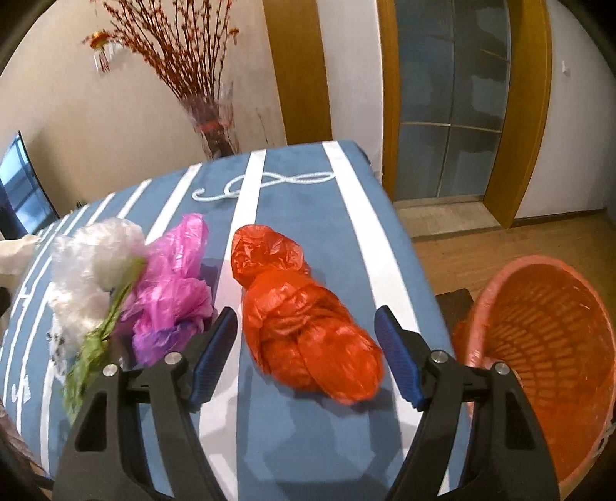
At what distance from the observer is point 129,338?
0.164 metres

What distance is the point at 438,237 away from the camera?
4.006ft

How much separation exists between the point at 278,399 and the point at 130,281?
13.3 centimetres

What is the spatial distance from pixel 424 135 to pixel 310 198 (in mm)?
1160

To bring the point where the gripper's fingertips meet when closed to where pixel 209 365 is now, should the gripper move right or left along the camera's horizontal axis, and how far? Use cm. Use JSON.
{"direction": "left", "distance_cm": 3.8}

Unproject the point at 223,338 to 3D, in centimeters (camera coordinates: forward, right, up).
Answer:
(9.5, -3.7, -3.9)

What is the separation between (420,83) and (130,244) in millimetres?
1288

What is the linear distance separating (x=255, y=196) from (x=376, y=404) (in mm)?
267

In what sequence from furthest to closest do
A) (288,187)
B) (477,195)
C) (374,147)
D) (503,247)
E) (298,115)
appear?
(477,195) → (503,247) → (374,147) → (298,115) → (288,187)

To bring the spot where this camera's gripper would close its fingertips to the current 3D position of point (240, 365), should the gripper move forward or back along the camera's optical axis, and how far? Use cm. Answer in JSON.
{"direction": "forward", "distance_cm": 2.1}

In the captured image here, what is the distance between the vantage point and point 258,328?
125 mm

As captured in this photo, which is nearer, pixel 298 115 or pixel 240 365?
pixel 240 365

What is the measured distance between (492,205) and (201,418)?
1849 mm

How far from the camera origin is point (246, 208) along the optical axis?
0.918 ft

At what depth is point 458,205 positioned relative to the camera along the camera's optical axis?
138.3 cm

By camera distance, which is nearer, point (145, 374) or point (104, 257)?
point (145, 374)

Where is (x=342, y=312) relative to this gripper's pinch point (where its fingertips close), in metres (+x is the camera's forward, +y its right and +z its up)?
(0.007, 0.020, 0.001)

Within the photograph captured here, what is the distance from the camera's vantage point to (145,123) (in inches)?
25.65

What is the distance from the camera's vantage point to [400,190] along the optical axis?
4.372ft

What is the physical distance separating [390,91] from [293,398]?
88.1 centimetres

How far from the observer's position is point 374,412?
118 millimetres

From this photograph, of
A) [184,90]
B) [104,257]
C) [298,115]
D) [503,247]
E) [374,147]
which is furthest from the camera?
[503,247]

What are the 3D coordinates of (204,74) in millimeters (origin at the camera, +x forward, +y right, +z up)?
(363, -217, 377)

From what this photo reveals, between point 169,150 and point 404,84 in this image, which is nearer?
point 169,150

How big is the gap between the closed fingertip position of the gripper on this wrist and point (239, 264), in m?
0.061

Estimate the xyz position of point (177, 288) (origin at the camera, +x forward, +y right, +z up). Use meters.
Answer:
(0.135, -0.083, -0.024)

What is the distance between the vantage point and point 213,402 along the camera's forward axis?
0.130 meters
